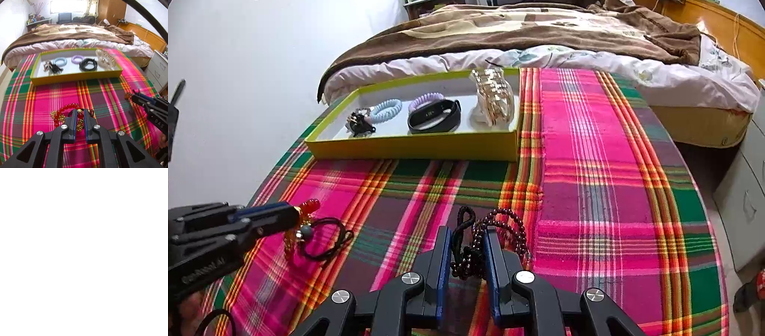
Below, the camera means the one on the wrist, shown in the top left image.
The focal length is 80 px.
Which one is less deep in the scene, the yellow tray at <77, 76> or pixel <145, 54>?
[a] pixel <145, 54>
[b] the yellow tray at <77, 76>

[b] the yellow tray at <77, 76>

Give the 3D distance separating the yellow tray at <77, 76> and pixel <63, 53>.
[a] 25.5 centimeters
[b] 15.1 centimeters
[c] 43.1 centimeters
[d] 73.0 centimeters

[b] 15.1 centimeters

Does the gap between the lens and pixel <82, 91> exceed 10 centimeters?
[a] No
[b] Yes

[b] Yes

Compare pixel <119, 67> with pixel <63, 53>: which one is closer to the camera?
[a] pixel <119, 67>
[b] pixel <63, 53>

[a] pixel <119, 67>

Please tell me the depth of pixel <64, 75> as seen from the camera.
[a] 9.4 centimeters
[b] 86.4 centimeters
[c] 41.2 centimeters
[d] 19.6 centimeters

[d] 19.6 centimeters

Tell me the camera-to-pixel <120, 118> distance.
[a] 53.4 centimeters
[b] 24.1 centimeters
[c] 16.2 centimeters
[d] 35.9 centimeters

[c] 16.2 centimeters

